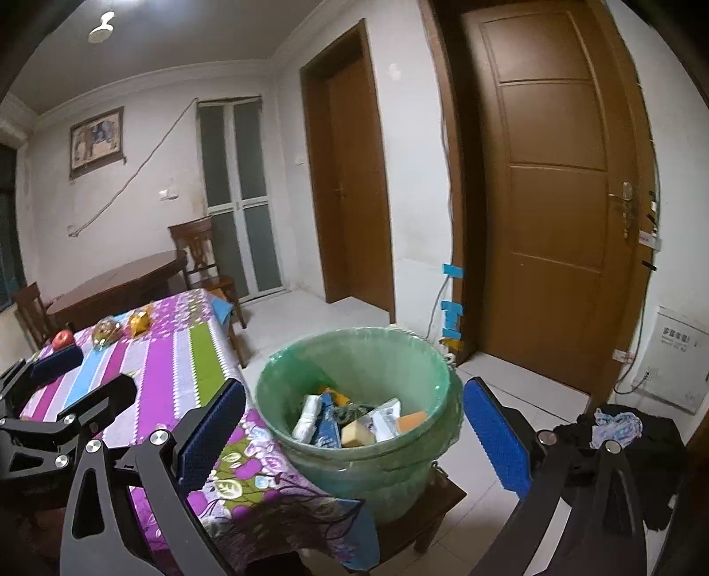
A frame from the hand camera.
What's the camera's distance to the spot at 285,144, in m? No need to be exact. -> Around 2.37 meters.
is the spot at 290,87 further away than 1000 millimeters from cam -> yes
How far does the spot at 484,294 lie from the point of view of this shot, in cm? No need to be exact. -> Approximately 145 centimeters.
